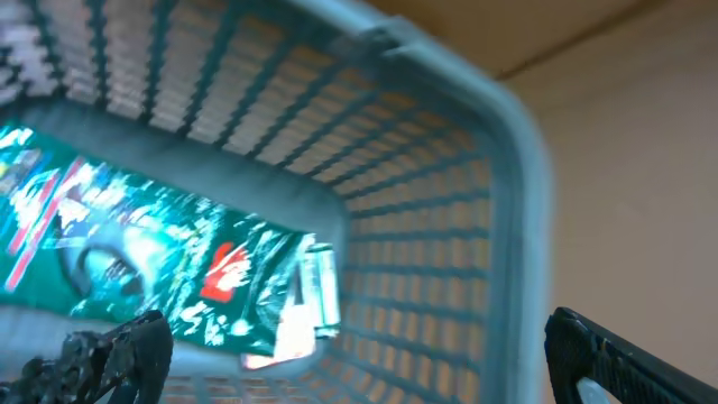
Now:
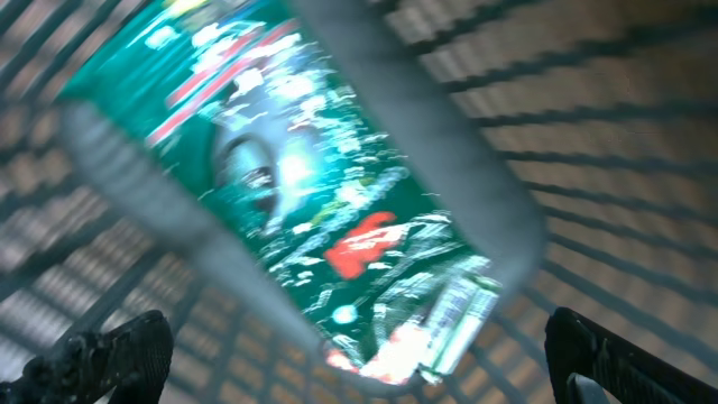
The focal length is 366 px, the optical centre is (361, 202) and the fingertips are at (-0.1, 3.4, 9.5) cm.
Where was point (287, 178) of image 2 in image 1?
[139, 259]
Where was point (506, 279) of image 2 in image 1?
[337, 239]
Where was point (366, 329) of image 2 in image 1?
[260, 327]
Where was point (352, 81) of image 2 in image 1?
[149, 173]
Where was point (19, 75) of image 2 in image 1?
out of view
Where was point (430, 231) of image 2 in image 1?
[264, 238]
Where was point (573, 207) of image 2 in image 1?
[343, 166]
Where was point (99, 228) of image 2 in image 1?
out of view
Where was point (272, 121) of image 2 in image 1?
[104, 226]
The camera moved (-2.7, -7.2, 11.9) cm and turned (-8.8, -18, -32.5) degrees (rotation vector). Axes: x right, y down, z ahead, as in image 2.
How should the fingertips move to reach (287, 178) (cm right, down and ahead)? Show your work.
In image 1: (139, 259)
Lens distortion: small
With the camera's turn undone = (139, 259) rotated by (8.8, 18, 32.5) degrees = (287, 118)
Parallax in y = 118 − 178 = -60 px
Pixels from centre = 118 − 202 = -84 px
Depth = (focal length × move down − pixels from centre × move ahead) / parallax = (366 × (-7.2) − (-84) × 11.9) / (-60) = (-2635.2 − (-999.6)) / (-60) = -1635.6 / (-60) = 27.3 cm
Right of the camera = (x − centre x) × depth / focal length = (287 − 361) × 27.3 / 366 = -5.5 cm
Down from the camera = (y − centre y) × depth / focal length = (178 − 202) × 27.3 / 366 = -1.8 cm
From the fingertips = (right, down, depth) − fingertips = (-5.5, -1.8, 27.3) − (-0.1, 3.4, 9.5) = (-5.4, -5.2, 17.8) cm
Between the fingers? no
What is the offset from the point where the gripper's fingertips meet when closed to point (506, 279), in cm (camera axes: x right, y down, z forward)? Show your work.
In image 1: (337, 239)
Lens distortion: small
With the camera's turn undone = (337, 239) rotated by (8.8, 18, 32.5) degrees = (447, 199)
Parallax in y = 199 − 279 = -80 px
Pixels from centre = 199 − 202 = -3 px
Depth = (focal length × move down − pixels from centre × move ahead) / parallax = (366 × (-7.2) − (-3) × 11.9) / (-80) = (-2635.2 − (-35.7)) / (-80) = -2599.5 / (-80) = 32.5 cm
Right of the camera = (x − centre x) × depth / focal length = (506 − 361) × 32.5 / 366 = 12.9 cm
Down from the camera = (y − centre y) × depth / focal length = (279 − 202) × 32.5 / 366 = 6.8 cm
From the fingertips = (right, down, depth) − fingertips = (12.9, 6.8, 32.5) − (-0.1, 3.4, 9.5) = (13.0, 3.4, 23.0) cm
Between the fingers? no
